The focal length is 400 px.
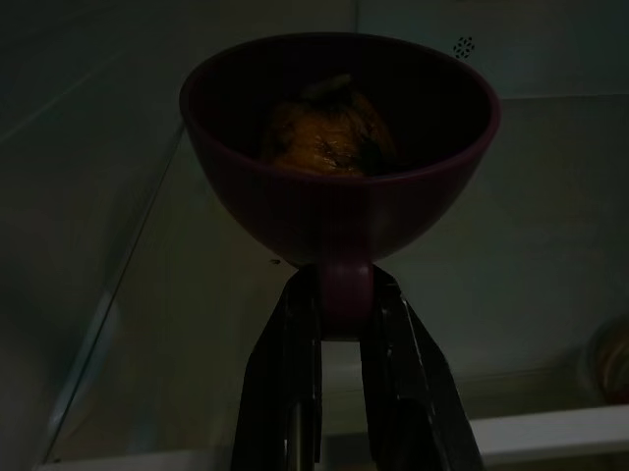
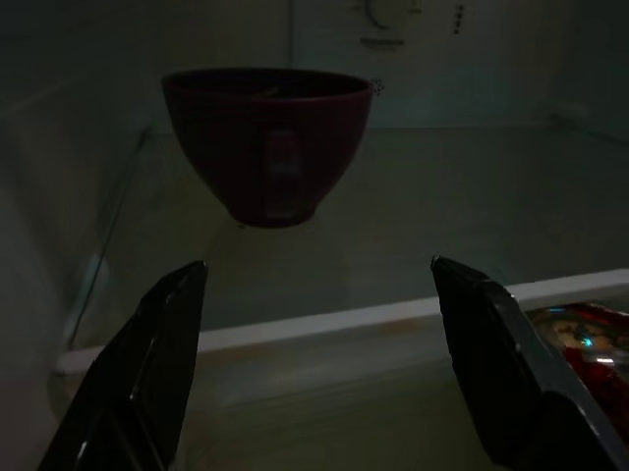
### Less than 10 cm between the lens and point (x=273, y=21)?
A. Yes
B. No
B.

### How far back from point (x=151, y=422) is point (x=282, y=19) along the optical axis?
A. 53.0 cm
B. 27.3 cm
B.

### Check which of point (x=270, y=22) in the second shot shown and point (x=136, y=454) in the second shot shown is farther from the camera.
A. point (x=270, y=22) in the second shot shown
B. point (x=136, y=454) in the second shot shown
A.

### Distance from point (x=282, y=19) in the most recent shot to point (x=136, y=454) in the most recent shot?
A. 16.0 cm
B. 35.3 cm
B.

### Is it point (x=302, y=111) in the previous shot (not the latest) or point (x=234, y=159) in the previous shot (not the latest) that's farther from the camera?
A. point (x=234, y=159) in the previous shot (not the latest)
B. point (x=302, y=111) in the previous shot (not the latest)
B.

